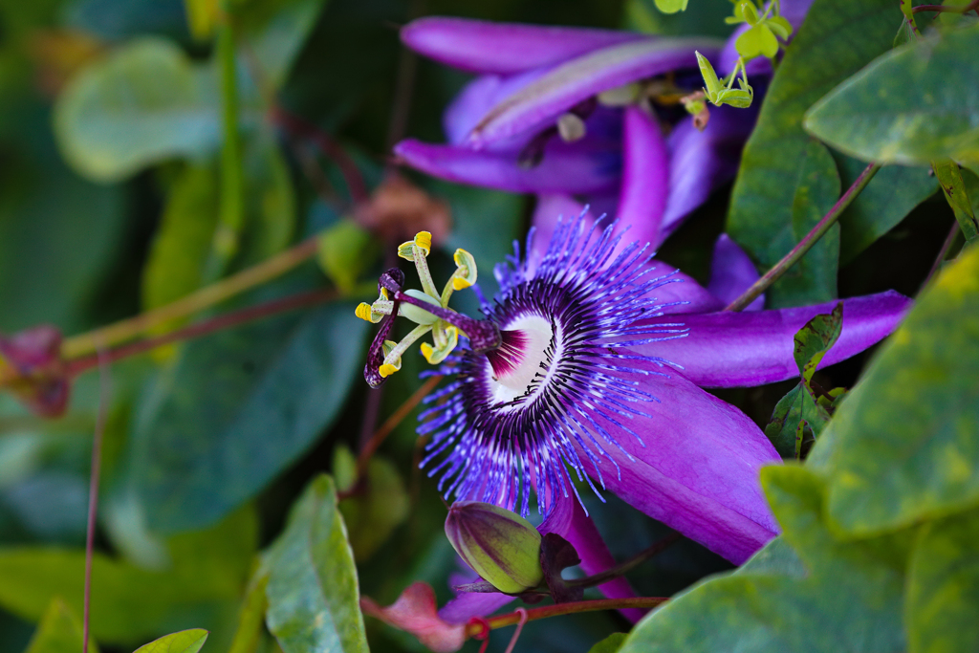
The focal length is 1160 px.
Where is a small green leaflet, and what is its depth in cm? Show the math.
Location: (804, 398)
Opposite edges: (786, 456), (837, 303)
Size in the image = sqrt((837 - 786)^2 + (456 - 303)^2) = 161 px
Real size ≈ 2.1 cm
Distance from the camera = focal length * real size / size in the image = 1160 * 2.1 / 161 = 15.1 cm
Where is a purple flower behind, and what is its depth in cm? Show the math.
Location: (592, 94)
Opposite edges: (403, 41), (744, 138)
Size in the image = sqrt((744 - 403)^2 + (138 - 41)^2) = 355 px
Real size ≈ 5.9 cm
Distance from the camera = focal length * real size / size in the image = 1160 * 5.9 / 355 = 19.3 cm
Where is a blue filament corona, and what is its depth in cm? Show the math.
Location: (564, 378)
Opposite edges: (476, 498), (635, 243)
Size in the image = sqrt((635 - 476)^2 + (498 - 243)^2) = 301 px
Real size ≈ 4.6 cm
Distance from the camera = focal length * real size / size in the image = 1160 * 4.6 / 301 = 17.7 cm
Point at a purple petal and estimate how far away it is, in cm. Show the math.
Location: (772, 339)
Opposite edges: (642, 352), (908, 307)
Size in the image = sqrt((908 - 642)^2 + (352 - 307)^2) = 270 px
Real size ≈ 3.7 cm
Distance from the camera = focal length * real size / size in the image = 1160 * 3.7 / 270 = 15.9 cm
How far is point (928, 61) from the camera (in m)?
0.14
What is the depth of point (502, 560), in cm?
15.4
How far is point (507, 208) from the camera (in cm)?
23.3
